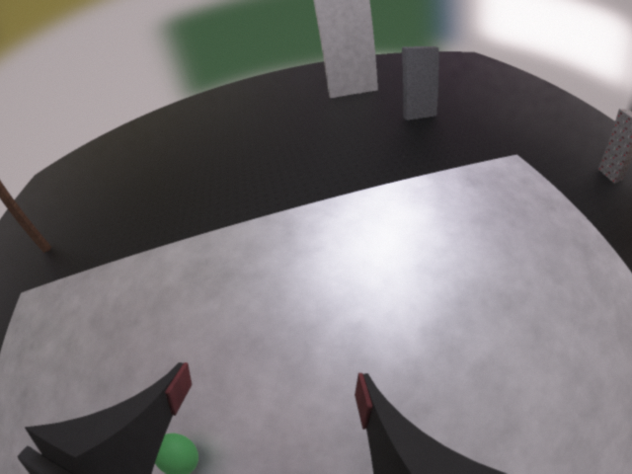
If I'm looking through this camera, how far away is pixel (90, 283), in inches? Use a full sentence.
The camera is separated from pixel (90, 283) by 14.4 in.
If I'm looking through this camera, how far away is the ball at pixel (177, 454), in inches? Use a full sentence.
The camera is separated from the ball at pixel (177, 454) by 6.5 in.
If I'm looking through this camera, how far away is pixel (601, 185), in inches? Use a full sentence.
The camera is separated from pixel (601, 185) by 47.9 in.
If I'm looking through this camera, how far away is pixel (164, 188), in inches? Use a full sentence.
The camera is separated from pixel (164, 188) by 69.7 in.
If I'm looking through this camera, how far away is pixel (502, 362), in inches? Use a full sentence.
The camera is separated from pixel (502, 362) by 8.7 in.
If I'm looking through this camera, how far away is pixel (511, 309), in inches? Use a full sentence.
The camera is separated from pixel (511, 309) by 10.1 in.
